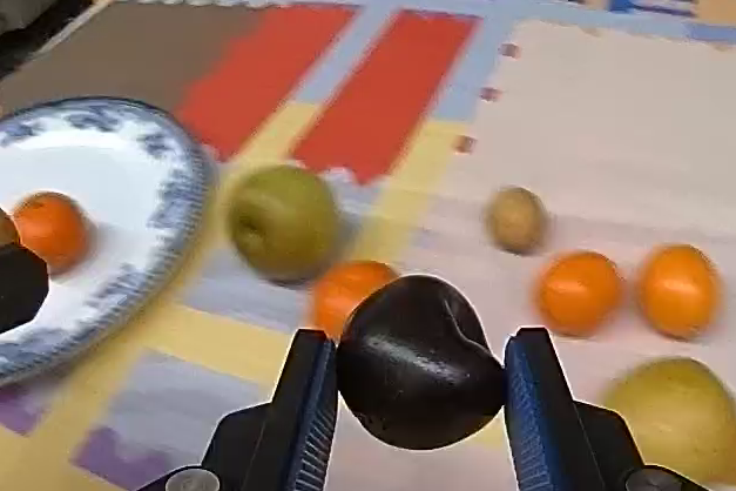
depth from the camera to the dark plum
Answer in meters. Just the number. 0.112
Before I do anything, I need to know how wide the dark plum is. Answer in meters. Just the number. 0.026
